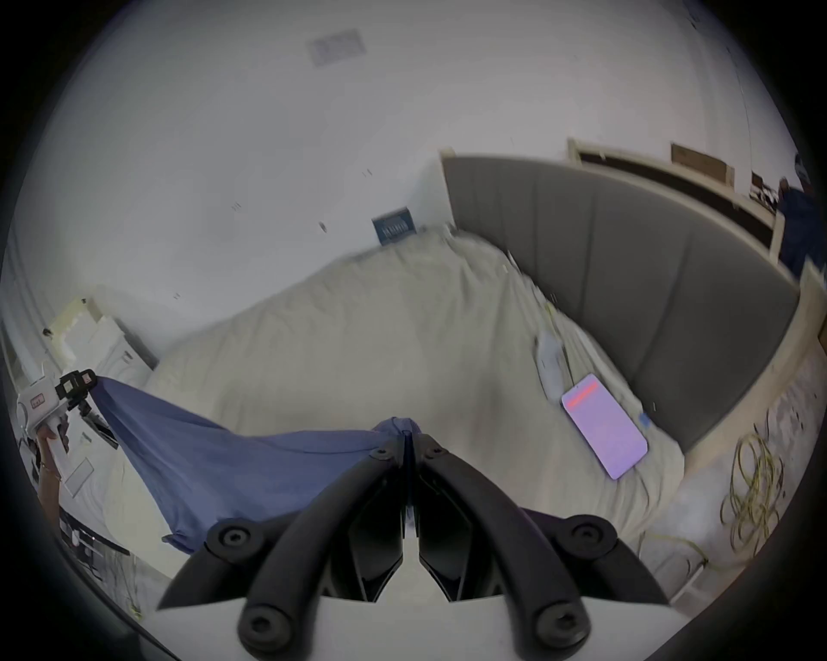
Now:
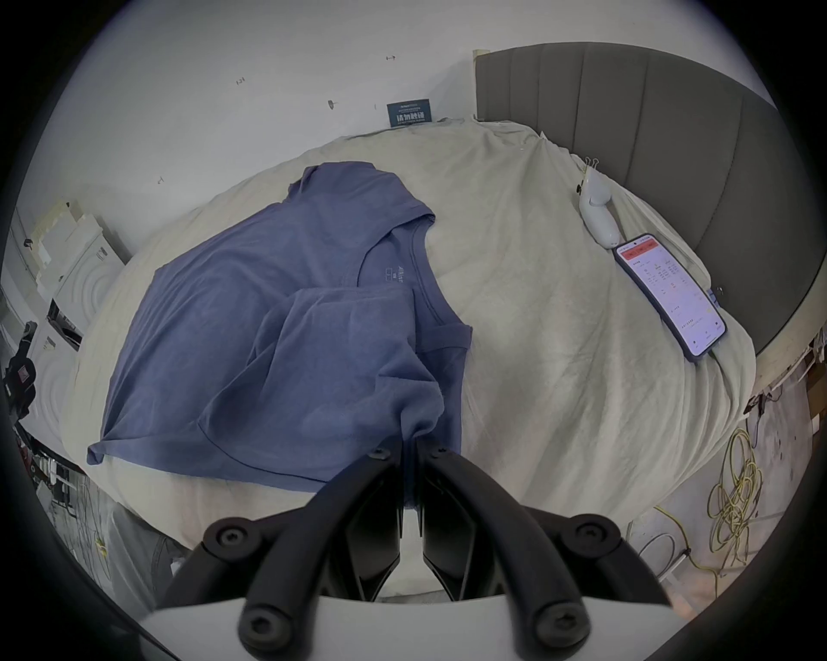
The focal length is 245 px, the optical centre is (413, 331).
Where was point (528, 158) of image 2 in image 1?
[499, 303]
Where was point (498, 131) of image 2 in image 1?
[473, 256]
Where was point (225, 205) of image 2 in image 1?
[251, 342]
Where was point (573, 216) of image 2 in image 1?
[531, 372]
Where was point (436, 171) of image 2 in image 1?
[427, 337]
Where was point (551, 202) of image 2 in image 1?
[515, 361]
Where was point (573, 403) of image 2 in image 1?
hidden
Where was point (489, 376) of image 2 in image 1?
hidden
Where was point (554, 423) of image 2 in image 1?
hidden
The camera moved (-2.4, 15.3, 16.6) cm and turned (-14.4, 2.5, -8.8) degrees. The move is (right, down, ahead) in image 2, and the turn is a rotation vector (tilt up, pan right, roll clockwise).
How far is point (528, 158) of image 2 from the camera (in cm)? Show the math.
In image 1: (499, 303)
Lens distortion: too large to triangulate
Estimated depth ≈ 33.5 cm
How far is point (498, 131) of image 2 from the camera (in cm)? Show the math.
In image 1: (473, 256)
Lens distortion: too large to triangulate
Estimated depth ≈ 46.2 cm
